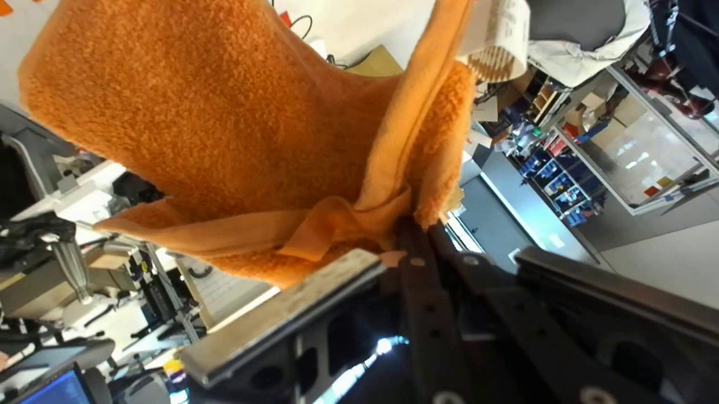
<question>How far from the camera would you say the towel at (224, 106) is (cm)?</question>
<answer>~18.7 cm</answer>
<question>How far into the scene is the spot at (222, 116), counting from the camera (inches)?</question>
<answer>~7.4 in</answer>
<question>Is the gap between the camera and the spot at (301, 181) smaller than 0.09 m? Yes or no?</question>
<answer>No</answer>
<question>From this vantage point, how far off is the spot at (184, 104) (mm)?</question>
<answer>~183 mm</answer>
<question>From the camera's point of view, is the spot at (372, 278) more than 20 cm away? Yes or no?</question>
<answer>No</answer>
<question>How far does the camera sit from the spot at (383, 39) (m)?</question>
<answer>~2.517 m</answer>
